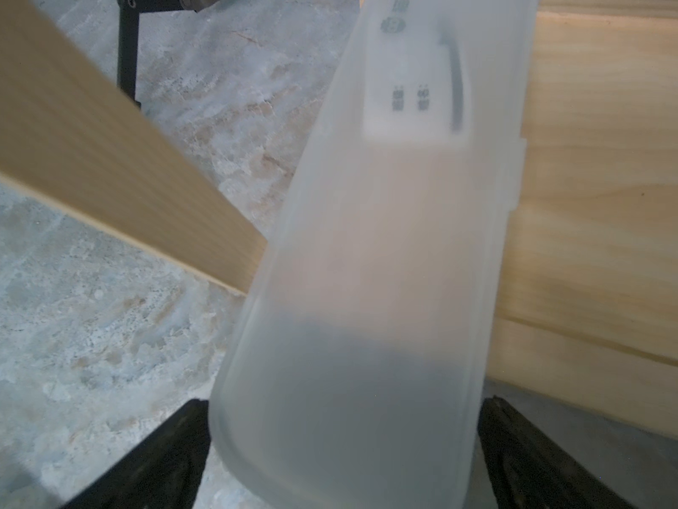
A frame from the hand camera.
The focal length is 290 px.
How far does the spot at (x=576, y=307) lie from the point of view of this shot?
0.10 metres
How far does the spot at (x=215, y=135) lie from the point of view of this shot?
0.16 metres
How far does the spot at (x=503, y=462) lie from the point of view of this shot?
0.09 metres
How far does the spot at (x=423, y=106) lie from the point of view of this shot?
0.13 metres
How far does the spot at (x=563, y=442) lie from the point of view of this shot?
0.10 metres
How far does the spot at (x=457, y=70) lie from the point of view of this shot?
0.13 metres
